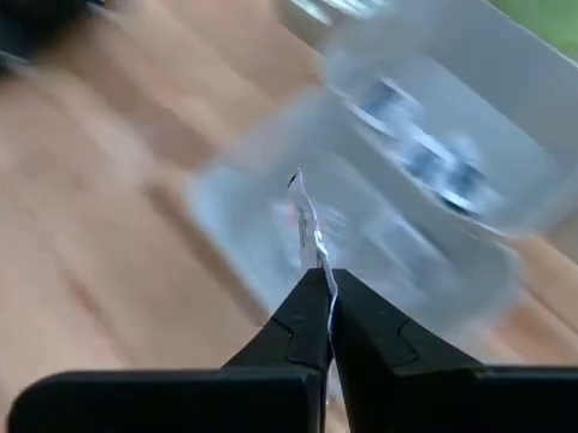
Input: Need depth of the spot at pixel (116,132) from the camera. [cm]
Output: That's 39.2 centimetres.
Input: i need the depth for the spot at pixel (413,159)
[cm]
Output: It's about 33.7 centimetres away.
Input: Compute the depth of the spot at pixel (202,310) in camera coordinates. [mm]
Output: Close to 328 millimetres.
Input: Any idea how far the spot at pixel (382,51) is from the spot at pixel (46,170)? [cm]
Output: Around 34.1 centimetres.
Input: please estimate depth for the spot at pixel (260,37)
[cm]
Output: Somewhere near 41.2 centimetres.
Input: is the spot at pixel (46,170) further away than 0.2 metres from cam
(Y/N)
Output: Y
